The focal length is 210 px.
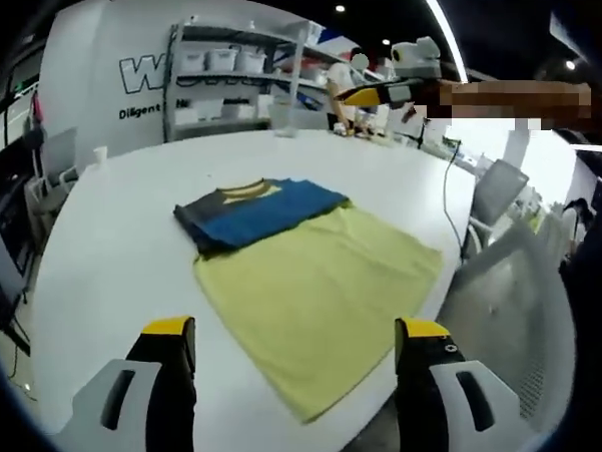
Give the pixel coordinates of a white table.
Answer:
(106, 237)

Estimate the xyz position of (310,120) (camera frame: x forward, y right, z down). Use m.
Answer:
(1.516, 0.071, -0.818)

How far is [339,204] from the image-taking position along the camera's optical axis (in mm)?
448

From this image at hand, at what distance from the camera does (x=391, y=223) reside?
425 mm

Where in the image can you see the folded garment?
(260, 209)

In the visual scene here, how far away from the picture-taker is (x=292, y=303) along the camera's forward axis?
9.37 inches

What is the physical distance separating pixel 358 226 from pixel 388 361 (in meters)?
0.262

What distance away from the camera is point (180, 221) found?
327 mm

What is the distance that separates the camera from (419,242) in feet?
1.247

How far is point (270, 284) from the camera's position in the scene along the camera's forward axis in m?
0.258

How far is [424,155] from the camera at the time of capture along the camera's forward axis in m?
1.430

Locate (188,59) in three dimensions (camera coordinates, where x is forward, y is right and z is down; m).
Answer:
(1.357, -1.076, -1.595)

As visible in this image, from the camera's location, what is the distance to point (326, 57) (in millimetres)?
2508

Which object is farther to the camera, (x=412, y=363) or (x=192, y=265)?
(x=192, y=265)

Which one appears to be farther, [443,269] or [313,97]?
[313,97]

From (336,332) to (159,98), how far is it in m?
2.781

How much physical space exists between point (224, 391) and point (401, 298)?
24.2cm

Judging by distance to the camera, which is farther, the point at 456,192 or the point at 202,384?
the point at 456,192

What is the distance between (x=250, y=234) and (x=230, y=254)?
0.168ft
